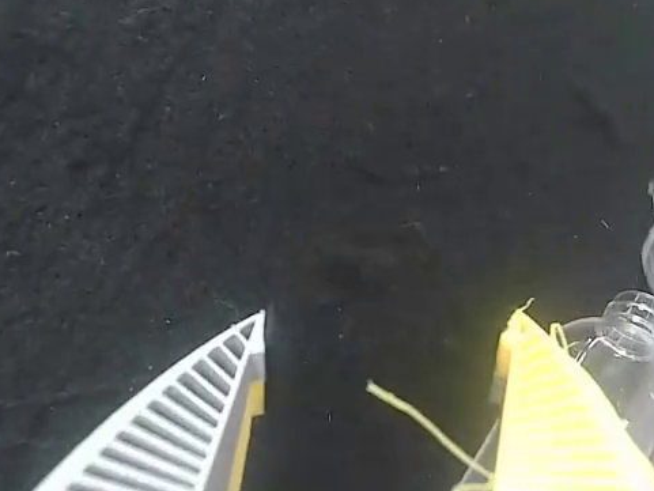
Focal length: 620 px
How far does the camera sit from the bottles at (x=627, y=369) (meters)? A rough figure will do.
The bottles at (x=627, y=369) sits about 0.16 m away.
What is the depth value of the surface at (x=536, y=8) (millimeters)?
Around 274 mm.
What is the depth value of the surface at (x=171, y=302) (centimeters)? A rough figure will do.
The camera is 18 cm from the surface at (x=171, y=302).
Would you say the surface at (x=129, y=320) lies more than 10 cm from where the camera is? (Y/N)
Y
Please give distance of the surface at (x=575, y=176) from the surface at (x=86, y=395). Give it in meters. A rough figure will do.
Roughly 0.19 m in a straight line.
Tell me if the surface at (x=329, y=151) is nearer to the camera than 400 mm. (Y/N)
Y
